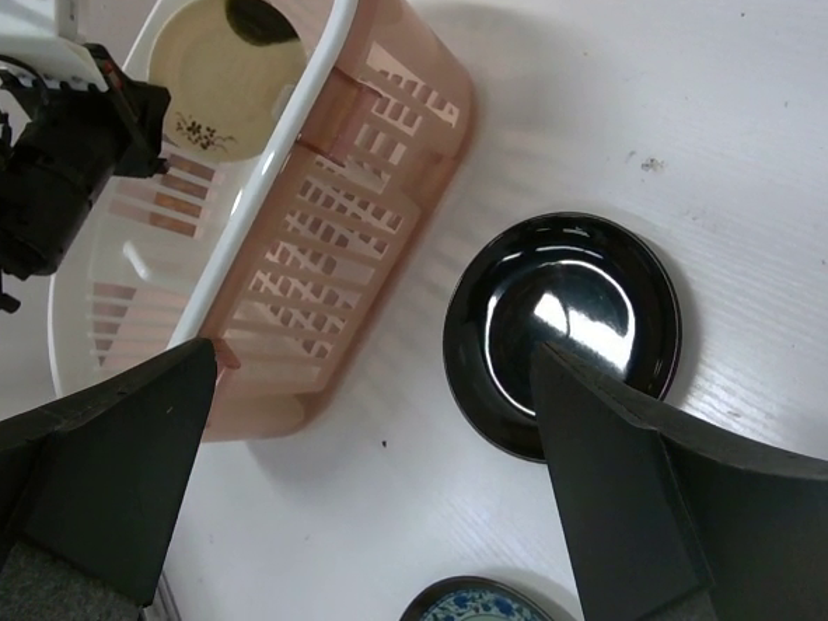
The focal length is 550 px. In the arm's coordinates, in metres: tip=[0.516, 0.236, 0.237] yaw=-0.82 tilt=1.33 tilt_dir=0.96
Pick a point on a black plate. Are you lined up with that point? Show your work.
Black plate: pixel (570, 281)
Where the gripper would land, going straight down: (636, 424)
Offset right in the picture ≈ -0.021 m
Offset up in the picture ≈ 0.086 m
Picture right, in the arm's axes = (cos(yaw), sin(yaw)) = (cos(-0.82), sin(-0.82)) = (0.682, -0.731)
Picture up, in the arm's axes = (-sin(yaw), cos(yaw)) = (0.731, 0.682)
Move = offset right · picture right + offset up · picture up = -0.021 · (0.682, -0.731) + 0.086 · (0.731, 0.682) = (0.049, 0.074) m
New position = tip + move = (0.516, 0.236) + (0.049, 0.074) = (0.565, 0.310) m
Length of the move = √(0.049² + 0.074²) = 0.089 m
Lined up (within 0.02 m)? 0.089 ≥ 0.02, so no
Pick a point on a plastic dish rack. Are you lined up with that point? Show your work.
Plastic dish rack: pixel (269, 257)
Where the gripper would land, going straight down: (636, 424)
Offset right in the picture ≈ -0.158 m
Offset up in the picture ≈ 0.099 m
Picture right, in the arm's axes = (cos(yaw), sin(yaw)) = (cos(-0.82), sin(-0.82)) = (0.682, -0.731)
Picture up, in the arm's axes = (-sin(yaw), cos(yaw)) = (0.731, 0.682)
Move = offset right · picture right + offset up · picture up = -0.158 · (0.682, -0.731) + 0.099 · (0.731, 0.682) = (-0.035, 0.183) m
New position = tip + move = (0.516, 0.236) + (-0.035, 0.183) = (0.481, 0.419) m
Length of the move = √((-0.035)² + 0.183²) = 0.186 m
Lined up (within 0.02 m)? 0.186 ≥ 0.02, so no
